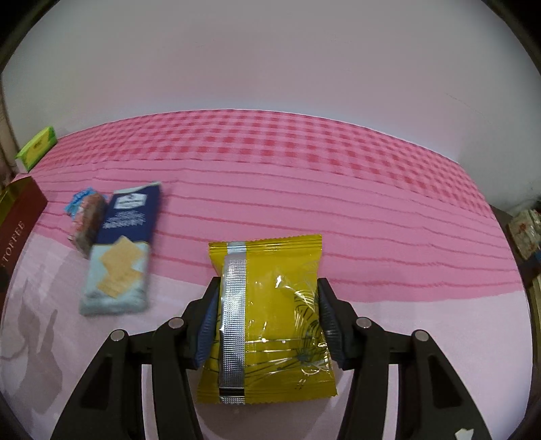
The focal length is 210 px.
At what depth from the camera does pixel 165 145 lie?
23.3 centimetres

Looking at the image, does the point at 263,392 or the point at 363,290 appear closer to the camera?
the point at 263,392

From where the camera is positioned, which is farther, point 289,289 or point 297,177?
point 297,177

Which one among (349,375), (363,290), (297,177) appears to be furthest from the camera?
(297,177)

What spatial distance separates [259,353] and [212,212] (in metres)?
0.12

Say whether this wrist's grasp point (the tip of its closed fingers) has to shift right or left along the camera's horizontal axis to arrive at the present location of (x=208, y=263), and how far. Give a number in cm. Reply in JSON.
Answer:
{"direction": "left", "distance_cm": 4.3}

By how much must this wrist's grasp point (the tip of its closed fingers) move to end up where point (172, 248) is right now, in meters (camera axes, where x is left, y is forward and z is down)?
(0.072, 0.012, -0.022)

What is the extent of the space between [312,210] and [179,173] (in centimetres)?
13.8

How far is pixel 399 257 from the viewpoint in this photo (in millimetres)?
146

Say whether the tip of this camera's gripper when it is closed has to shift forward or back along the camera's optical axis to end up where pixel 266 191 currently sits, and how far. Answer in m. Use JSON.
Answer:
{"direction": "forward", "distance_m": 0.054}

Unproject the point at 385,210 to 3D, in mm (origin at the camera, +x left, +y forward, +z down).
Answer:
(-112, 179, -18)

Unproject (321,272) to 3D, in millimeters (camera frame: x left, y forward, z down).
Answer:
(-35, 136, 29)

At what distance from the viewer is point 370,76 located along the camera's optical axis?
9.42 inches

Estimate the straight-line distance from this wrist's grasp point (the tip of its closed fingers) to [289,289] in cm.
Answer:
2.8

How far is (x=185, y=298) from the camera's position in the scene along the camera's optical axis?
119mm

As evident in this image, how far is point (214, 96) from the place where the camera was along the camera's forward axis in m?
0.30

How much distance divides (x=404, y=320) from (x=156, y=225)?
0.20m

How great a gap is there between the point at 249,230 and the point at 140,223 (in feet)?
0.28

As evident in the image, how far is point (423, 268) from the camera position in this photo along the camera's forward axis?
0.14 meters

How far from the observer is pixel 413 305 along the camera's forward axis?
0.393ft

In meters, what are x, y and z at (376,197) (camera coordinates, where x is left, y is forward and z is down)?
(-0.108, 0.189, -0.032)

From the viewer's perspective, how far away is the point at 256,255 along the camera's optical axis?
0.383ft

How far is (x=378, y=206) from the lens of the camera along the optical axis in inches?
7.15

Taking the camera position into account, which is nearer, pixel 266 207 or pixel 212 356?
pixel 212 356

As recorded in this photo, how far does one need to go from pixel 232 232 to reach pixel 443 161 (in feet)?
1.34

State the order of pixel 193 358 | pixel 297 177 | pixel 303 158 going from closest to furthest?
1. pixel 193 358
2. pixel 297 177
3. pixel 303 158

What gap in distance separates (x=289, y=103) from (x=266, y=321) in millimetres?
328
